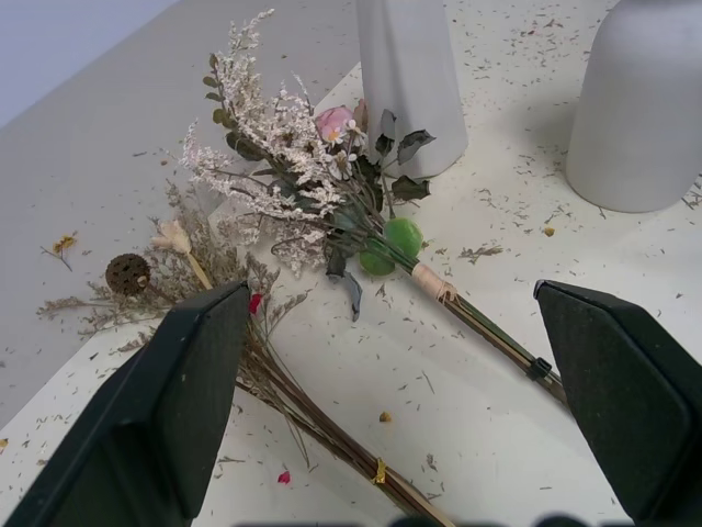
Q1. What is the distance between the camera and the surface at (x=342, y=428)?
A1. 23.7 cm.

Q2. What's the camera's distance to the surface at (x=462, y=495)?
A2. 20.6 cm.

Q3. What's the camera depth reading for the surface at (x=252, y=127)?
A3. 25.8 cm.

Q4. Verify: the surface at (x=597, y=152) has smaller depth from the camera than the surface at (x=573, y=27). (Y/N)
A4. Y.

